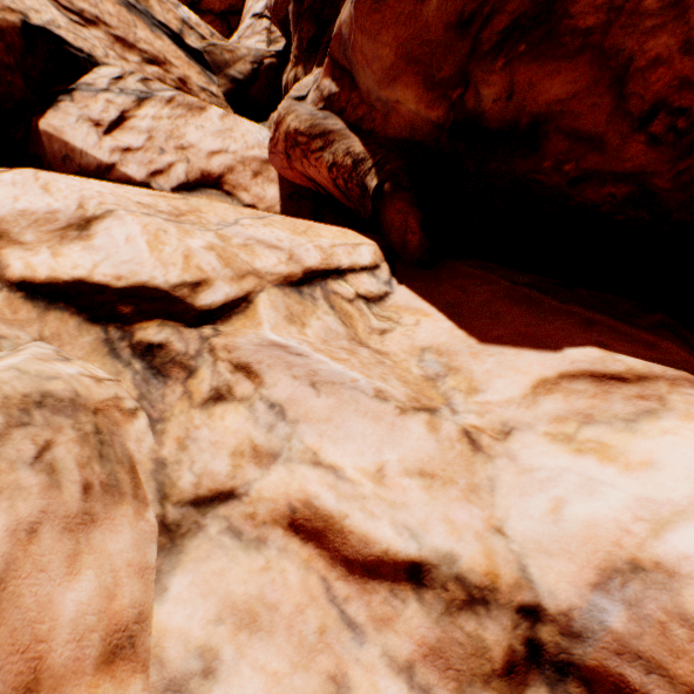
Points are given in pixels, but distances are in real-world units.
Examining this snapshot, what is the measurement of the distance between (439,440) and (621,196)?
16.4 feet

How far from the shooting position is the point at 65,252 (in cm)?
680

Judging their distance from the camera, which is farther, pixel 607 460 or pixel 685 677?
pixel 607 460

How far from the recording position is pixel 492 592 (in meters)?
3.60

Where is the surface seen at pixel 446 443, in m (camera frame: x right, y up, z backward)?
(1.21, -1.17, -4.52)

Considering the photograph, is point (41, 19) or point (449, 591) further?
point (41, 19)

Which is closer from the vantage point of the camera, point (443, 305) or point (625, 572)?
point (625, 572)

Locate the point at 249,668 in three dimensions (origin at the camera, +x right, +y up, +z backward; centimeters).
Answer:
(-89, -296, -350)

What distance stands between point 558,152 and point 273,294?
5.28 metres

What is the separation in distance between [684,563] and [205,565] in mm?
4505

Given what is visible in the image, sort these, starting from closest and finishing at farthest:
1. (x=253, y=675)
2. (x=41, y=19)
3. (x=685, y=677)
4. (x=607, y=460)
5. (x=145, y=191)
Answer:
(x=685, y=677) < (x=253, y=675) < (x=607, y=460) < (x=145, y=191) < (x=41, y=19)

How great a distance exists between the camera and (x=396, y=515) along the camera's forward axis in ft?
13.7

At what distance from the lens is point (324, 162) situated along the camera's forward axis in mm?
9209

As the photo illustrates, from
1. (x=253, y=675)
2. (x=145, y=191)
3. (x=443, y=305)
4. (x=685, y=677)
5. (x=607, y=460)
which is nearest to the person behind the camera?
(x=685, y=677)

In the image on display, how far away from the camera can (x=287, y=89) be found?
53.0 feet

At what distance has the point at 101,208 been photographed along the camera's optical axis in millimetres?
7455

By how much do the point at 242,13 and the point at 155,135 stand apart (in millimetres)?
23945

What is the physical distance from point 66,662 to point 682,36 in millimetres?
8316

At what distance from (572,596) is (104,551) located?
14.7 feet

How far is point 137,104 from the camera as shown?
489 inches

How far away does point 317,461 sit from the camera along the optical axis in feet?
15.6

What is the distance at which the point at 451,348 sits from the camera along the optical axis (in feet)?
19.3

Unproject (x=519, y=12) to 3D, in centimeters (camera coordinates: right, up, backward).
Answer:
(245, 472, -517)
